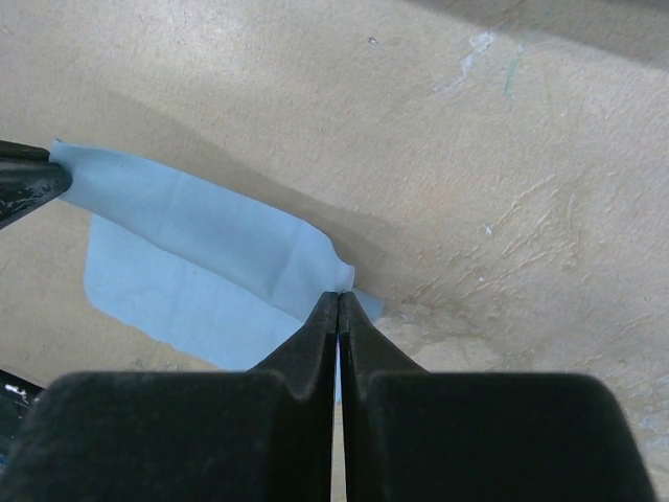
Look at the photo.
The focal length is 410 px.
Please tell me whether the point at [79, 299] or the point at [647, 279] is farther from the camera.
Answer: point at [79, 299]
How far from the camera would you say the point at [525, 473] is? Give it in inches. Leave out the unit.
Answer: 1.2
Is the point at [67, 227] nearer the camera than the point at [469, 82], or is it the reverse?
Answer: point at [469, 82]
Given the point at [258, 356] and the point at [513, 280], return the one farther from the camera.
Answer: point at [258, 356]
